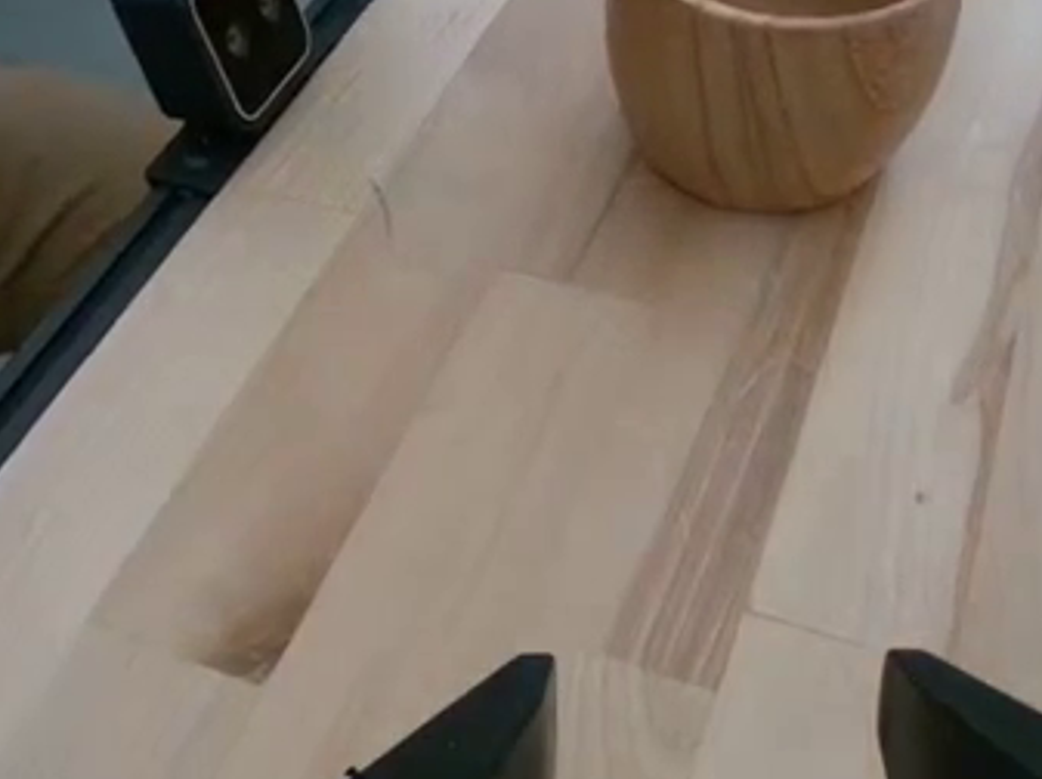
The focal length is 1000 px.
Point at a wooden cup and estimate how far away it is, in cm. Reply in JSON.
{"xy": [777, 54], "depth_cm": 23.8}
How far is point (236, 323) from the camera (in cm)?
27.1
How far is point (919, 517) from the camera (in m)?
0.239
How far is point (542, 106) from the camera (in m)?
0.316
